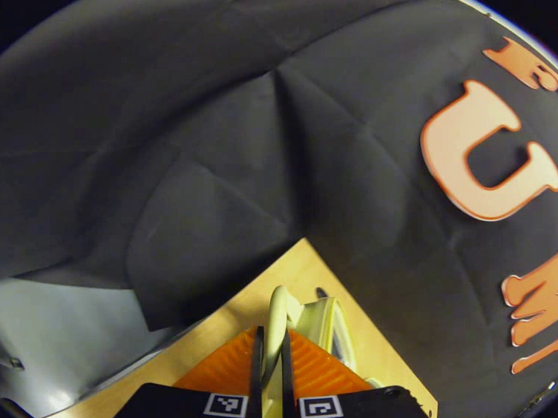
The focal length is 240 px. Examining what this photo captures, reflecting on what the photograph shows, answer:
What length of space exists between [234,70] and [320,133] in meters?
0.275

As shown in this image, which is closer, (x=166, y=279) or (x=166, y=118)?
(x=166, y=118)

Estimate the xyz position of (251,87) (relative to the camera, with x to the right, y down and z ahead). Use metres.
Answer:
(-0.068, -0.355, 0.533)

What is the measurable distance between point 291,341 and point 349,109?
0.565 m

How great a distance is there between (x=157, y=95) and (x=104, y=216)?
0.422m

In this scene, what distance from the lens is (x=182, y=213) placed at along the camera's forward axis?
66.6cm

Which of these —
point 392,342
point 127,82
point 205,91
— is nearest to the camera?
point 127,82

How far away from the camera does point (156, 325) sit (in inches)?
32.35

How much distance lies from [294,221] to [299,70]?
48.2 cm

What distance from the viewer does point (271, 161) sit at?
0.633 m

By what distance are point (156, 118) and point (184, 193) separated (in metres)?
0.268

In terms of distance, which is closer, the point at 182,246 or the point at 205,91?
the point at 205,91

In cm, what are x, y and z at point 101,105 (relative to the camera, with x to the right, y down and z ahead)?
(-33.5, -24.1, 31.9)

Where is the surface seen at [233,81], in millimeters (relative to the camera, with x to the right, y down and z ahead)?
(-106, -353, 491)

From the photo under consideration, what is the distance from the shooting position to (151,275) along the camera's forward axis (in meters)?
0.713

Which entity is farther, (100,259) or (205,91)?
(100,259)

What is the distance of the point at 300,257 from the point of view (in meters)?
0.601

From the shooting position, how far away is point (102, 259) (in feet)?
2.089

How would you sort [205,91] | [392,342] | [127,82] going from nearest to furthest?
[127,82]
[205,91]
[392,342]

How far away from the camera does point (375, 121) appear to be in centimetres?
50.1

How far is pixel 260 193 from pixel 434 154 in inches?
18.94

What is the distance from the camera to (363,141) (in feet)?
1.732

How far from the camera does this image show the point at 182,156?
1.966ft
